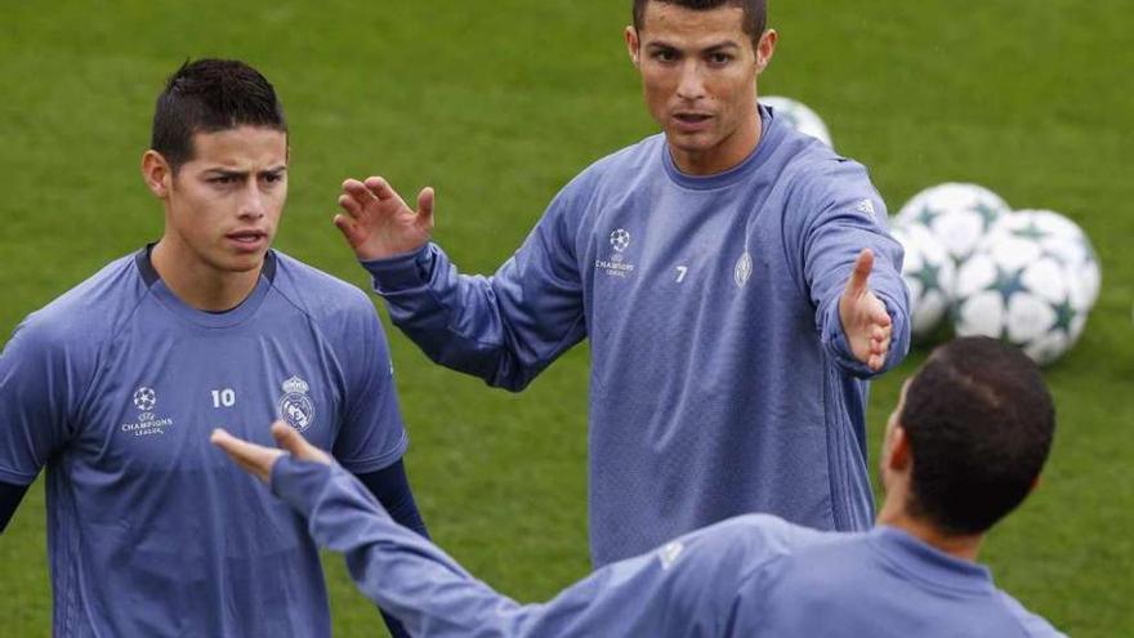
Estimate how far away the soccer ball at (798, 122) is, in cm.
2379.7
